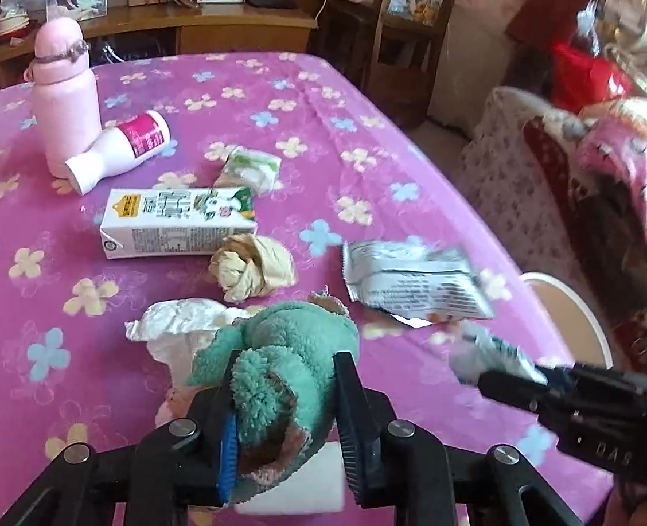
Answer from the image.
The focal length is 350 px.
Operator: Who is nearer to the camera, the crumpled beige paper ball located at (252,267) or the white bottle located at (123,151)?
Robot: The crumpled beige paper ball.
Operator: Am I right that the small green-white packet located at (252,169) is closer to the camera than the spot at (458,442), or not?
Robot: No.
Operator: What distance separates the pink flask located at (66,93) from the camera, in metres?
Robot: 0.228 m.
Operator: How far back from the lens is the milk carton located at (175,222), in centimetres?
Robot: 23.7 cm.
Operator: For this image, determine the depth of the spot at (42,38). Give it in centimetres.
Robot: 18.5 cm.
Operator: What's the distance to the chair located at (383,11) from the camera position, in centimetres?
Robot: 110.7 cm.
